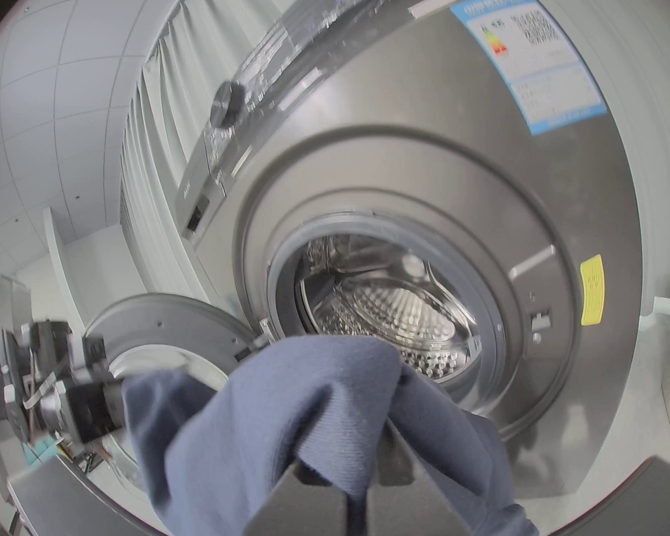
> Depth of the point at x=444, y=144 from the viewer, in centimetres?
13.3 cm
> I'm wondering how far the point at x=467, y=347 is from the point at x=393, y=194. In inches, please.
18.7 in
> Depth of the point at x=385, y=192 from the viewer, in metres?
0.178 m
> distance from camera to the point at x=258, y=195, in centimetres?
25.6 cm
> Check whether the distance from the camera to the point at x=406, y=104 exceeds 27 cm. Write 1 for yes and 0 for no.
0
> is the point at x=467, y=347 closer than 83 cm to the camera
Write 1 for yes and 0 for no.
1
